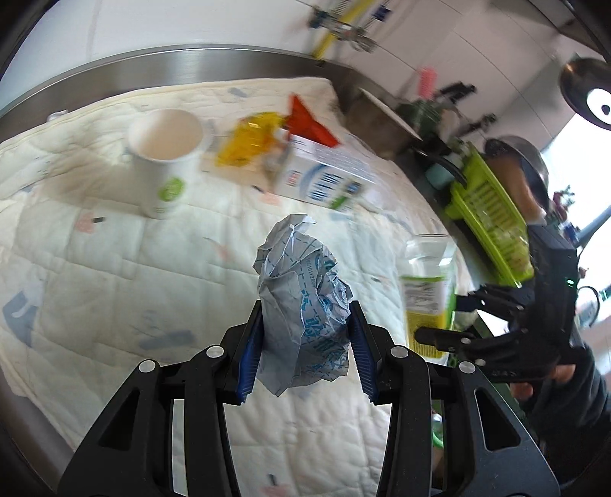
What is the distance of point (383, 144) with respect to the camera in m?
0.46

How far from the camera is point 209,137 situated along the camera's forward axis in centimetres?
27.6

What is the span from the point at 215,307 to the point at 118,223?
123mm

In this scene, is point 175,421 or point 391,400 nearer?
point 391,400

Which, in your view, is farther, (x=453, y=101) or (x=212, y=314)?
(x=453, y=101)

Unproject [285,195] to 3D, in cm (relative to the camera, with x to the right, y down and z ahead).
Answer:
(-2.6, -6.2, 27.8)

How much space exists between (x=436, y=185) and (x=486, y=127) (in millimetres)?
321

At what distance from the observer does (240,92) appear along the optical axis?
0.31 m

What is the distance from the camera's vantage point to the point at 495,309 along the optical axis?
0.18m

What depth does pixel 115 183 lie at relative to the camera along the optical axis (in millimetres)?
180

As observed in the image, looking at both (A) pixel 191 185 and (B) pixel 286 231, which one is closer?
(B) pixel 286 231

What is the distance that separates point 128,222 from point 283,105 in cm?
36.6

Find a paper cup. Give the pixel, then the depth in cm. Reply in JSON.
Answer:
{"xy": [164, 153], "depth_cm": 18.0}

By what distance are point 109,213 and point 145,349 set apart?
132 millimetres

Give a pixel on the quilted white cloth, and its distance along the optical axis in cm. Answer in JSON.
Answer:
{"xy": [114, 267], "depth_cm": 14.8}

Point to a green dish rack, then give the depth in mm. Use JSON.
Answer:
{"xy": [485, 221], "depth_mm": 501}

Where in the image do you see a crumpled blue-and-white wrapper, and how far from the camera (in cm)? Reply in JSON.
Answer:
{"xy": [301, 298], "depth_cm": 9.6}

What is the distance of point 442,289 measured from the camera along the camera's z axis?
16.1 cm

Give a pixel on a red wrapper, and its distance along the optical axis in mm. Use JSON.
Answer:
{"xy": [309, 122], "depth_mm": 258}

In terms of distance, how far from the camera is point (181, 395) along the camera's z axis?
0.06 m

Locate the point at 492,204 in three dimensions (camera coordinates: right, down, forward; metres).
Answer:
(0.470, -0.108, 0.459)

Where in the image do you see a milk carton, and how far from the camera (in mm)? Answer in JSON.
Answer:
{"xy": [324, 179], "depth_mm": 262}

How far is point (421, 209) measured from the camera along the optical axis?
449 millimetres
